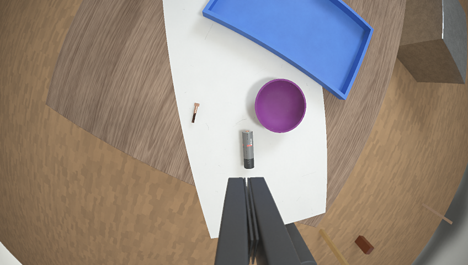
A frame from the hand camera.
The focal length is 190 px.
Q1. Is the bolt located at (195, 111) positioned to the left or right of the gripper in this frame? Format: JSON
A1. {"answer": "left"}

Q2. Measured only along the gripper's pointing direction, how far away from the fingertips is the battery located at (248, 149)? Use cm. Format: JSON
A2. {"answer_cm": 20.2}

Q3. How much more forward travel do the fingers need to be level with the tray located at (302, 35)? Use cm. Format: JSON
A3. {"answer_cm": 26.5}

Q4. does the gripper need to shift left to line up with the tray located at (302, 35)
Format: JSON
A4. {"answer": false}

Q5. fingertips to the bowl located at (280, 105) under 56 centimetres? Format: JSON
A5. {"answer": true}

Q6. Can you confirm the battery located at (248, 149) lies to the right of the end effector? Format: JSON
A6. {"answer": true}

